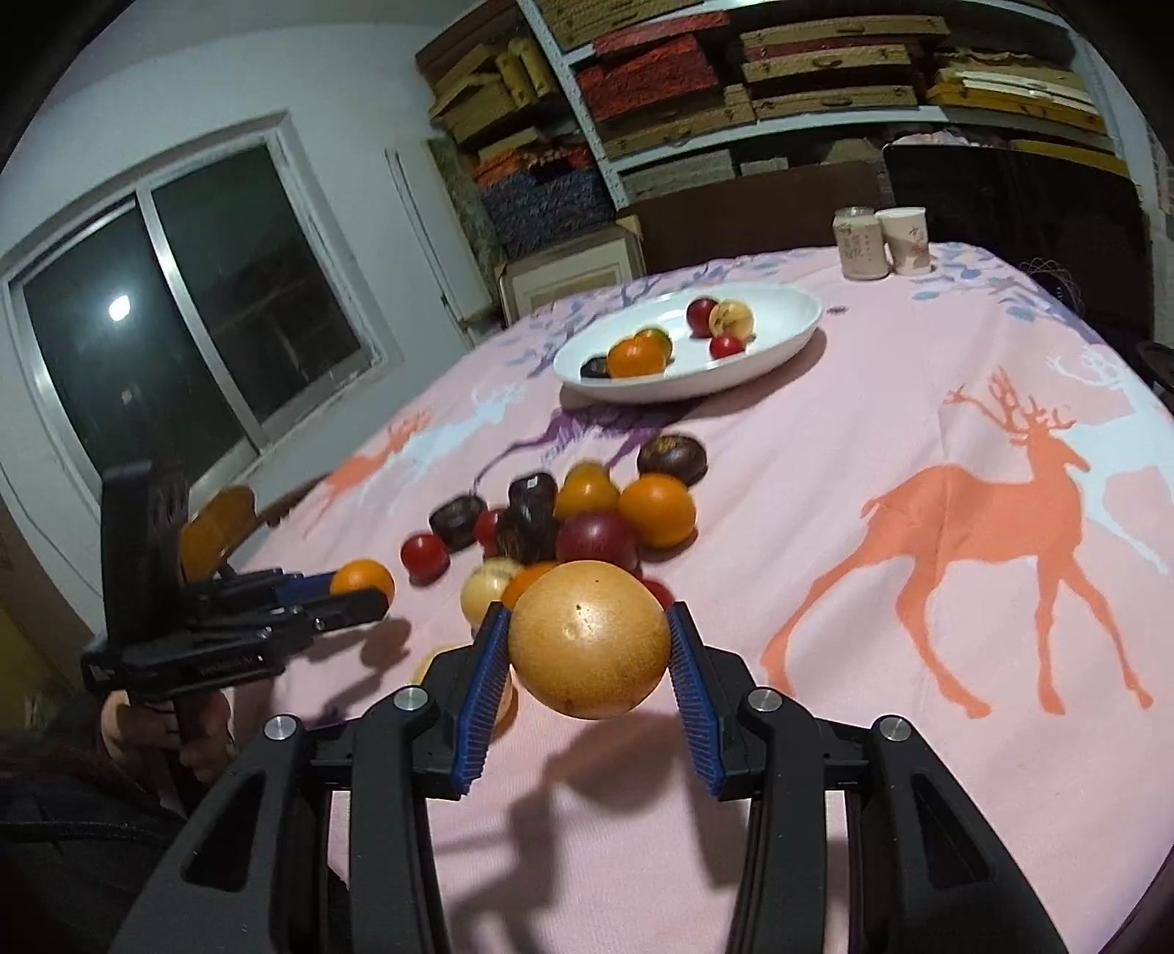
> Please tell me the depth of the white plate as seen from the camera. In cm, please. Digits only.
37.8
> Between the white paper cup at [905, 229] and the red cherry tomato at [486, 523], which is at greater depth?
white paper cup
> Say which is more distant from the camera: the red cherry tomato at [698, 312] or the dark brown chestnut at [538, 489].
red cherry tomato
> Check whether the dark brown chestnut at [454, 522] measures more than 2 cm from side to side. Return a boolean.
True
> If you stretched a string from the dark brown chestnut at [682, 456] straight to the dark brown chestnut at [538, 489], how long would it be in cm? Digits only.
9.1
